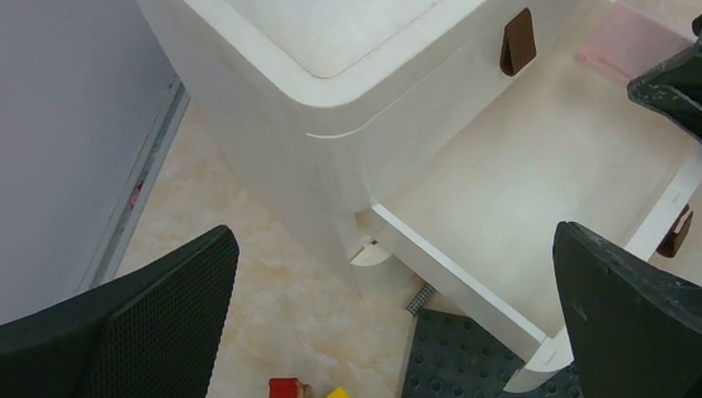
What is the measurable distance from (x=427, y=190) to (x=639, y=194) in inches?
5.82

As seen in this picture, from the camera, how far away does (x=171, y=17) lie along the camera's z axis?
29.3cm

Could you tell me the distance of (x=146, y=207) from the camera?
0.519m

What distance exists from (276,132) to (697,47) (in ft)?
0.697

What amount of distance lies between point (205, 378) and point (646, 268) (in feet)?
0.323

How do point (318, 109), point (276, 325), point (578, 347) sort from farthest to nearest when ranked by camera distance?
point (276, 325) > point (318, 109) > point (578, 347)

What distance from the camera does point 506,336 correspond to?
0.300 meters

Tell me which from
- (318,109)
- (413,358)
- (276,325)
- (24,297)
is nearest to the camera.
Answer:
(318,109)

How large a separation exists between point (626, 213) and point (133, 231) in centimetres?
41.3

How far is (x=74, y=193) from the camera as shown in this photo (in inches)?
20.45

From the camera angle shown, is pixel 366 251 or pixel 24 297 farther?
pixel 24 297

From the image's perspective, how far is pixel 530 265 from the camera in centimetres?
35.5

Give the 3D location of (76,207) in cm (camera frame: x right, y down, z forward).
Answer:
(-25.2, 0.7, 52.5)

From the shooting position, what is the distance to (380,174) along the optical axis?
11.66 inches

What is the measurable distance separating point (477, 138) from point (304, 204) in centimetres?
14.1

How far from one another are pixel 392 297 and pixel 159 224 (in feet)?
0.726

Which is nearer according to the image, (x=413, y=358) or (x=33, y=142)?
(x=413, y=358)

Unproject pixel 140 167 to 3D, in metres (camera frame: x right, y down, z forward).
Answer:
(-0.221, -0.034, 0.593)

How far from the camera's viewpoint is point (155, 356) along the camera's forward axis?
0.336 ft

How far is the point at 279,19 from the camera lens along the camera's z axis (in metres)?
0.273

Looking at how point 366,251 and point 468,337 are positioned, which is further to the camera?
point 468,337

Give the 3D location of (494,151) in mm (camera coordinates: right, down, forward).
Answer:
(107, -35, 399)

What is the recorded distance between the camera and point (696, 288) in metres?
0.094
